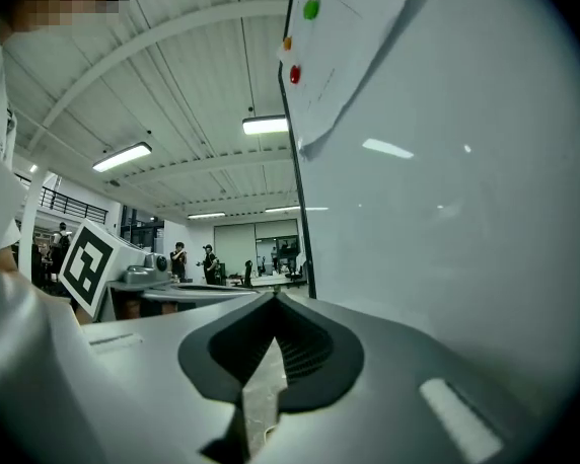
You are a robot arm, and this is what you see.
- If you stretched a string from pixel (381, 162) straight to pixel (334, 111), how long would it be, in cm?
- 7.5 cm
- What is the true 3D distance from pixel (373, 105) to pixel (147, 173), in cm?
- 356.7 cm
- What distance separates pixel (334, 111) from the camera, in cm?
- 11.0 cm
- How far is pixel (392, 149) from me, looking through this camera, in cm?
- 6.7 cm
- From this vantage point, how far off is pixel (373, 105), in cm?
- 6.9 cm
